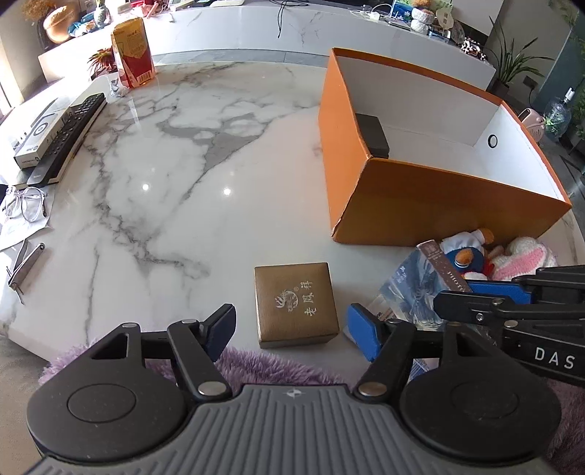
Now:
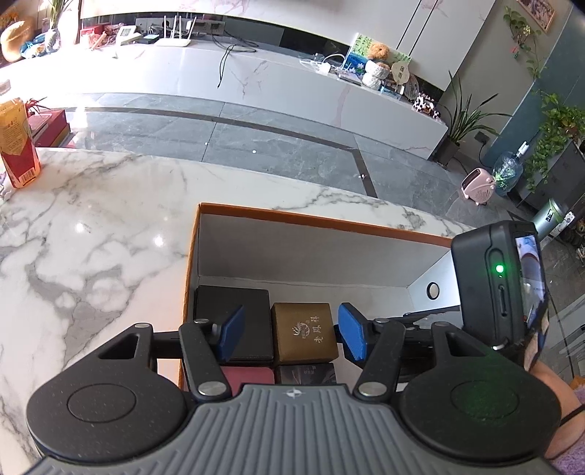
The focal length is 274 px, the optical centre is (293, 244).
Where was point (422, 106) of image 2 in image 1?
[469, 49]
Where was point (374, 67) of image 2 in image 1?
[420, 14]
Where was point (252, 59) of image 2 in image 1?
[306, 11]
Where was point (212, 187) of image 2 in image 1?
[313, 75]
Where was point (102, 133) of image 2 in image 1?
hidden
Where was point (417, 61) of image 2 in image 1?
[458, 8]
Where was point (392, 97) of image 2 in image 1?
[440, 41]
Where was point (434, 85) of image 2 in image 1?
[478, 30]
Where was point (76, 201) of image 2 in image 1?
[200, 85]
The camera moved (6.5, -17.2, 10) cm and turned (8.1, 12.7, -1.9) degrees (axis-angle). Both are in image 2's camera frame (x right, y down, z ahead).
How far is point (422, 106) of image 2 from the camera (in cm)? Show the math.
In image 1: (469, 49)
Lens distortion: too large to triangulate
Estimated depth: about 149.0 cm
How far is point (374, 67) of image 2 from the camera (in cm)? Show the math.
In image 1: (420, 14)
Lens distortion: too large to triangulate
Estimated depth: about 134.4 cm
